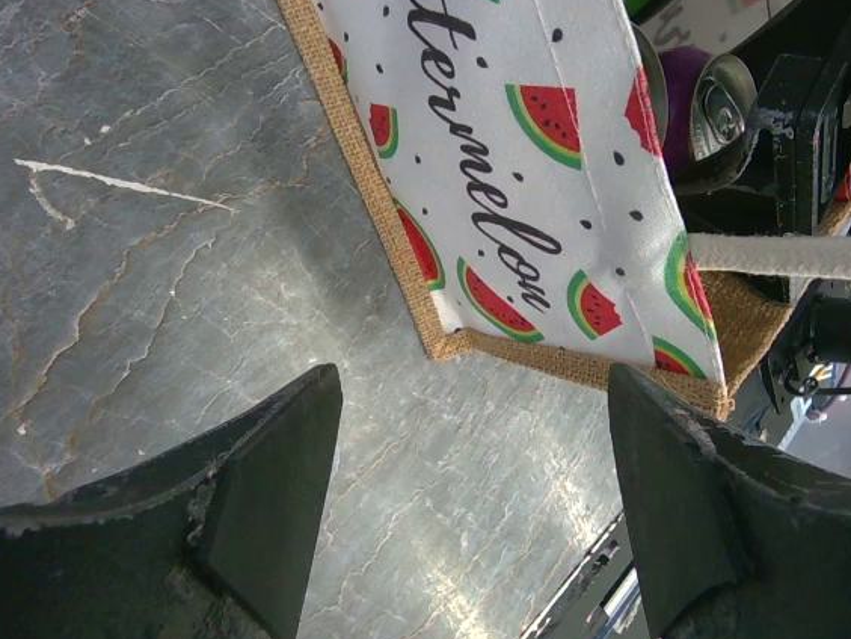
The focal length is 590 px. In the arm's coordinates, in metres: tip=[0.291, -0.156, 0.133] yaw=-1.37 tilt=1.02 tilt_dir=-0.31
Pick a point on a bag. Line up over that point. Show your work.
Bag: pixel (476, 64)
Going straight down, the gripper lands at: (289, 333)
Gap right in the image ≈ 0.021 m
Gap up in the image ≈ 0.088 m
Image right, in the arm's axes = (cos(yaw), sin(yaw)) = (cos(-1.37), sin(-1.37)) = (0.199, -0.980)
Image up, in the arm's axes = (-sin(yaw), cos(yaw)) = (0.980, 0.199)
Move = gap right × image right + gap up × image up = 0.021 × (0.199, -0.980) + 0.088 × (0.980, 0.199) = (0.090, -0.003) m
Target = tip + move = (0.291, -0.156) + (0.090, -0.003) = (0.381, -0.159) m
Distance to move = √(0.090² + (-0.003)²) = 0.090 m
Lined up to begin with (within 0.02 m)? 0.090 ≥ 0.02, so no
